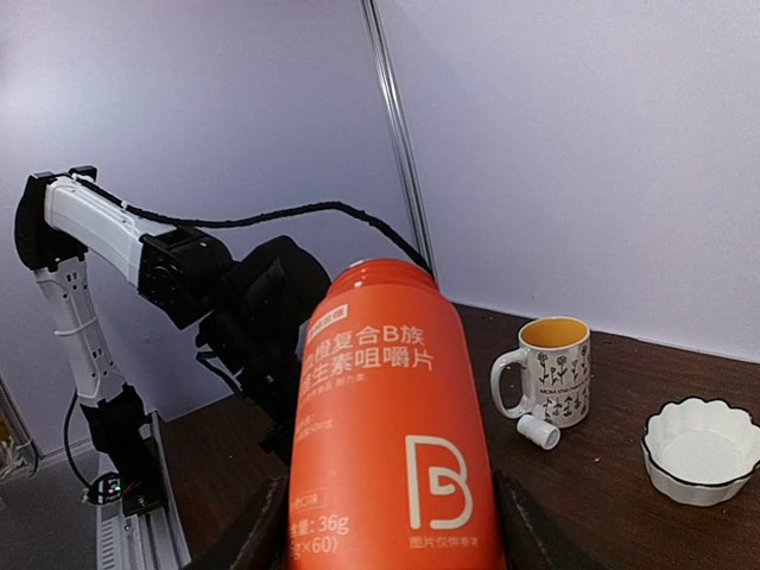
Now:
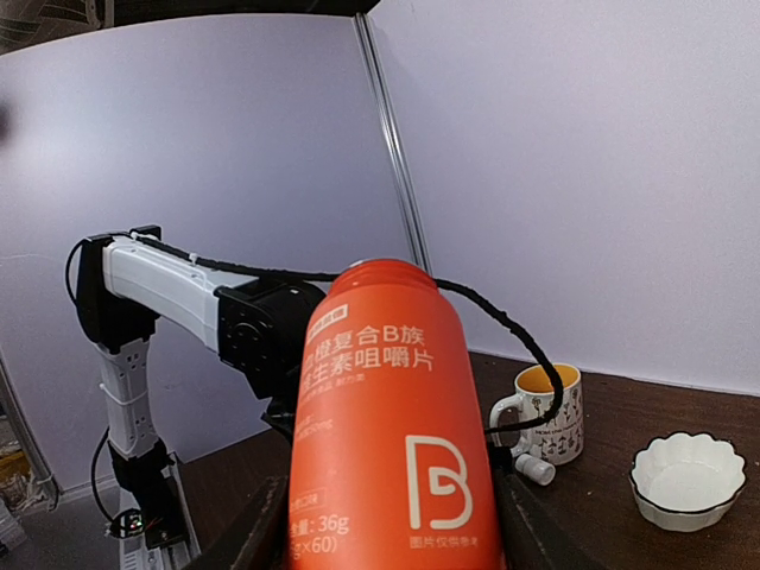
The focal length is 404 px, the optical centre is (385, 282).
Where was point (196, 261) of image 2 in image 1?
moved
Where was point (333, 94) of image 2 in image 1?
[326, 35]
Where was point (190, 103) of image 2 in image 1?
[174, 43]
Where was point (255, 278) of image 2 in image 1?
moved
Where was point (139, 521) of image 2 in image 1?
[117, 486]
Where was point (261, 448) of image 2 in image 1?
[245, 406]
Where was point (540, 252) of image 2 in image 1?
[543, 202]
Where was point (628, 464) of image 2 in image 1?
[639, 430]
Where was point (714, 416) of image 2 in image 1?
[724, 382]
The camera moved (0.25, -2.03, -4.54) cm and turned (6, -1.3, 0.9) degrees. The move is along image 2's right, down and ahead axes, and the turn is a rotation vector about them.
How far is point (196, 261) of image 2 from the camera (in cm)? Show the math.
In image 1: it moved, so can't triangulate
Depth by eye ≈ 33.4 cm
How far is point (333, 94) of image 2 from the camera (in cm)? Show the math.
In image 1: (326, 35)
Lens distortion: too large to triangulate
Depth by eye ≈ 91.5 cm
